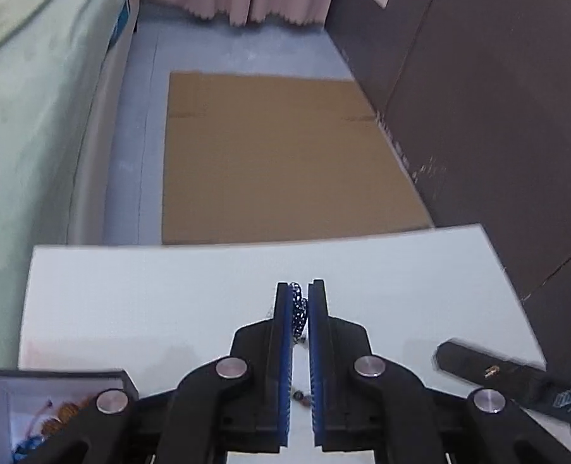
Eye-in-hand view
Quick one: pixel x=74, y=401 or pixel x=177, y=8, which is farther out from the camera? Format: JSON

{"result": "pixel x=177, y=8"}

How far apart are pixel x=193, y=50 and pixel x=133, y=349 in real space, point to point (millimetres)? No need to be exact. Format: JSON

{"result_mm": 1346}

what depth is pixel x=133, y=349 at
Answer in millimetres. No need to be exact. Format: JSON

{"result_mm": 265}

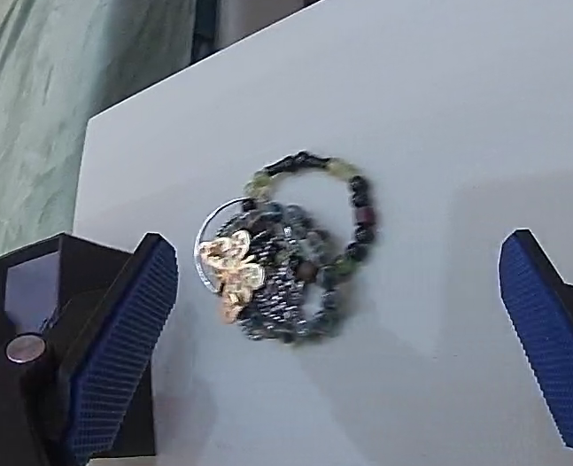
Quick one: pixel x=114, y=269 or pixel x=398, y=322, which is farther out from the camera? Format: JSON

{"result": "pixel x=114, y=269"}

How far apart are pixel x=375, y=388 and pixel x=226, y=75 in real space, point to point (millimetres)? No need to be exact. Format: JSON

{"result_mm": 197}

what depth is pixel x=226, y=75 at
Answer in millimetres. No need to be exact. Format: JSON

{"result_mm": 311}

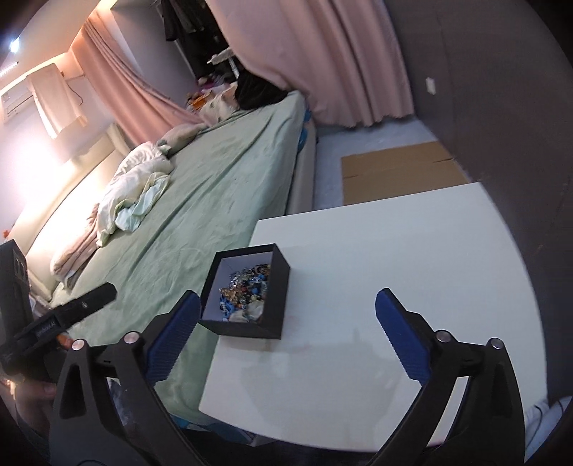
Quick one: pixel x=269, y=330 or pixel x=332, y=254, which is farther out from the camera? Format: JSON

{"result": "pixel x=332, y=254"}

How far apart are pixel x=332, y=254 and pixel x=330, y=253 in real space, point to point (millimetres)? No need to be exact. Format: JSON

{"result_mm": 6}

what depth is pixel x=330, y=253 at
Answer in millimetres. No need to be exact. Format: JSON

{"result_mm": 331}

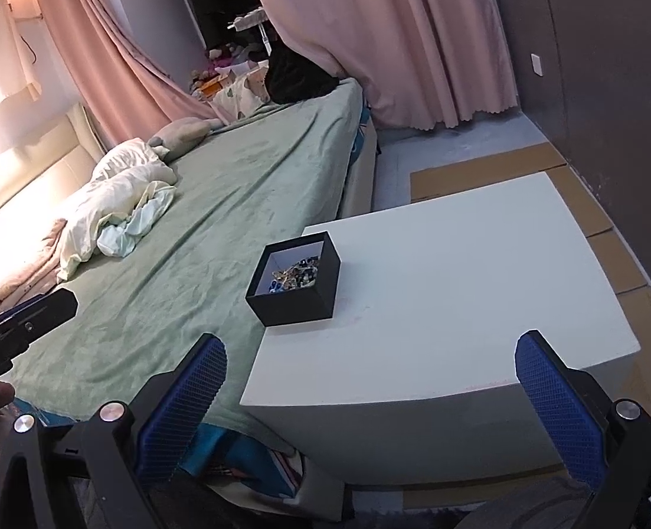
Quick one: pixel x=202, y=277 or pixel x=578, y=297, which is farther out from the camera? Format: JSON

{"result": "pixel x=202, y=277"}

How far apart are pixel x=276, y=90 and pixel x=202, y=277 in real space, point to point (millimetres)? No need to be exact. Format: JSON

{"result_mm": 1340}

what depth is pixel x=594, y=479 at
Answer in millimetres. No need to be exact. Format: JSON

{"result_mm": 55}

